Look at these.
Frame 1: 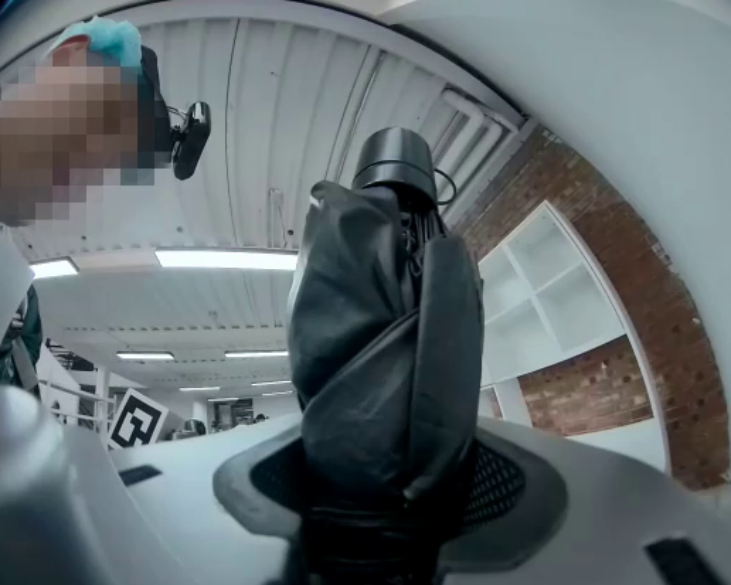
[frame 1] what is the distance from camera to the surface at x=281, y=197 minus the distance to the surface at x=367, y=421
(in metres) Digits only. 1.58
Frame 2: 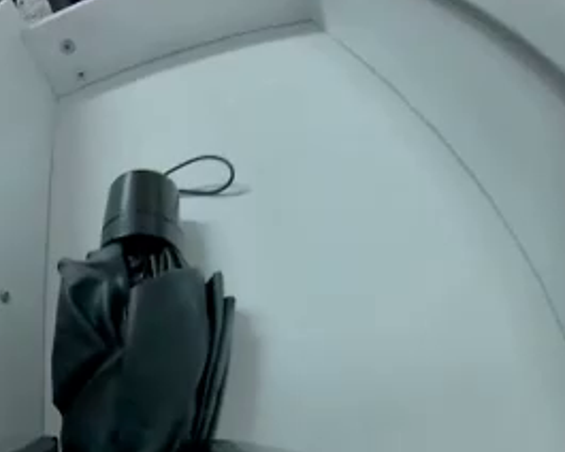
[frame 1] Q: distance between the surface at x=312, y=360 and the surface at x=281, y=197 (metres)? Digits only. 1.90
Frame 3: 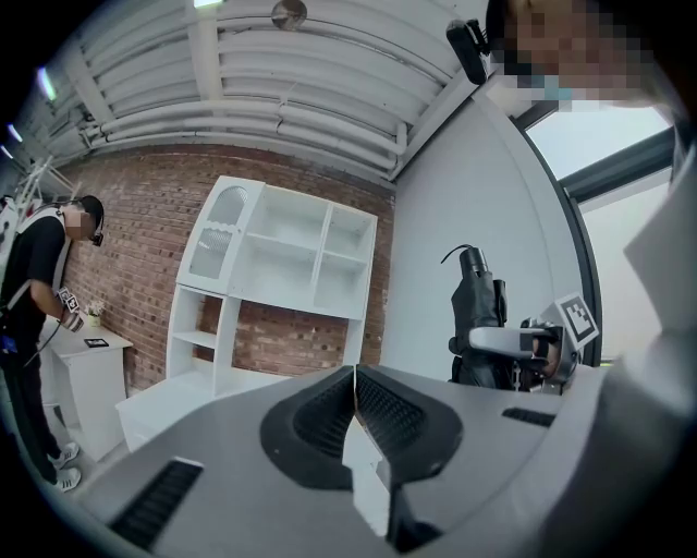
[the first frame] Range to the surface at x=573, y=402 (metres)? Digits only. 0.74
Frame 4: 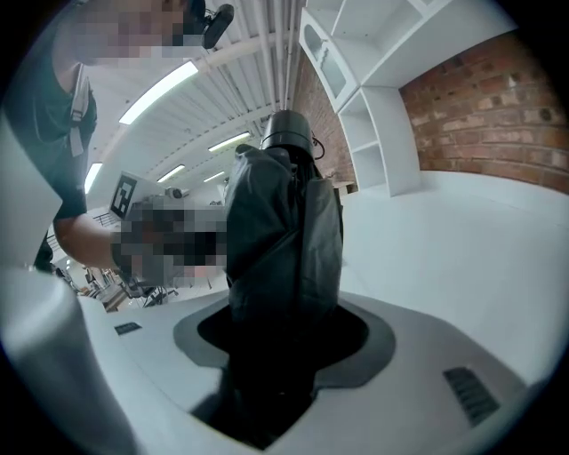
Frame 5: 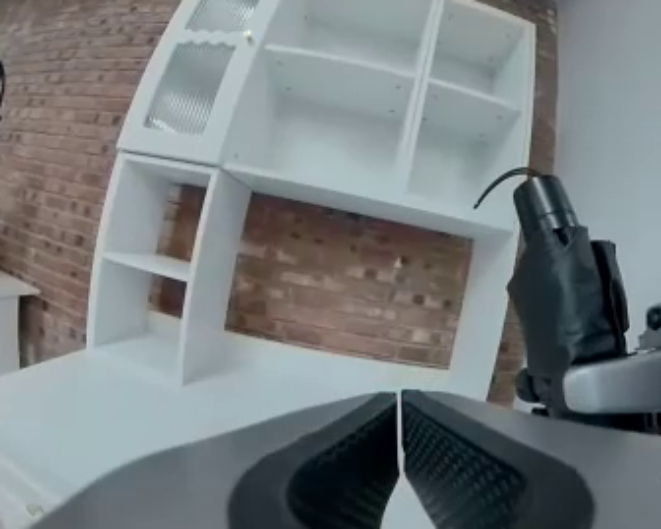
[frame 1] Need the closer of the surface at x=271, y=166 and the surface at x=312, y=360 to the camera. surface at x=312, y=360
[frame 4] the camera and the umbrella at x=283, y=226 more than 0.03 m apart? yes
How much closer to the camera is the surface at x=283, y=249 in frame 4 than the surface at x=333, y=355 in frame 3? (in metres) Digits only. 1.01
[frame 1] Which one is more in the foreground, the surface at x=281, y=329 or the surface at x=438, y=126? surface at x=438, y=126
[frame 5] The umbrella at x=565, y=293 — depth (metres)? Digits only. 0.14
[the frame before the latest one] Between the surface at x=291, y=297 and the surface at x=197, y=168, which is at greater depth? surface at x=197, y=168
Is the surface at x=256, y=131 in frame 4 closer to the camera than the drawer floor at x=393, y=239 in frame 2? no
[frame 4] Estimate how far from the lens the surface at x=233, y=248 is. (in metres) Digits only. 0.07
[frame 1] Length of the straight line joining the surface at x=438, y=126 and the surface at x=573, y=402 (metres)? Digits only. 2.00
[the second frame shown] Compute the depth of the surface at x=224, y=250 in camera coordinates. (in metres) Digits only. 0.18
